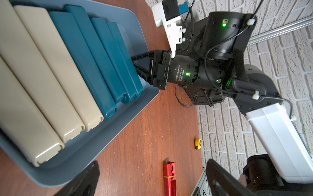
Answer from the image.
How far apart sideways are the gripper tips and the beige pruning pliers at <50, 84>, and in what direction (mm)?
Best guess: 115 mm to the left.
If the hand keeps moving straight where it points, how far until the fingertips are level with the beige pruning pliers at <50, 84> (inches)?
Roughly 2.1 in ahead of the tips.
